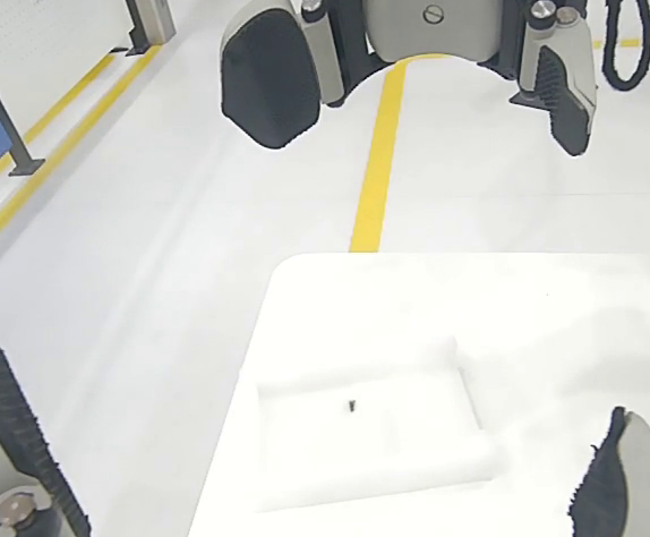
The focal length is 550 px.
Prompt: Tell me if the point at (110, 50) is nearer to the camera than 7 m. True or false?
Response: true

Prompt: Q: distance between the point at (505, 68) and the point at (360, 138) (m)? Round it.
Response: 2.28 m

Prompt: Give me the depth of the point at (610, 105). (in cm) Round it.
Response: 244 cm

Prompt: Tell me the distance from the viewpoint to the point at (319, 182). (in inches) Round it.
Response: 88 in

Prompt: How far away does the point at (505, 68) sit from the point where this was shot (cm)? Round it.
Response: 24 cm

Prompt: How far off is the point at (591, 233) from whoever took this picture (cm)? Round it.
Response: 181 cm

